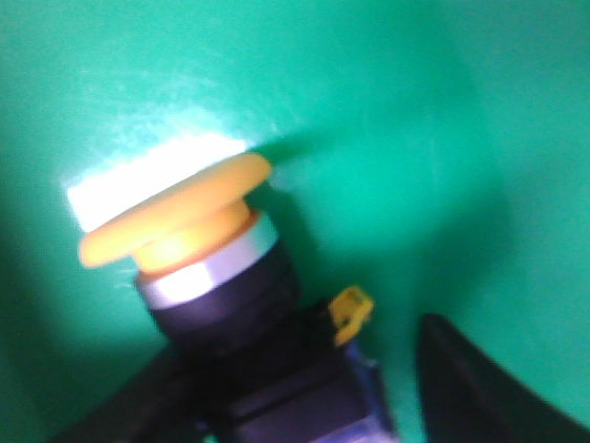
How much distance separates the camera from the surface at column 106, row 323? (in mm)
122 mm
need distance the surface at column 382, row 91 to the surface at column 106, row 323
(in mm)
82 mm
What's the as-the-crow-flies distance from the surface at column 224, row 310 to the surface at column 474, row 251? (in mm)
64 mm
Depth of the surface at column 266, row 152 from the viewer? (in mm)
116 mm
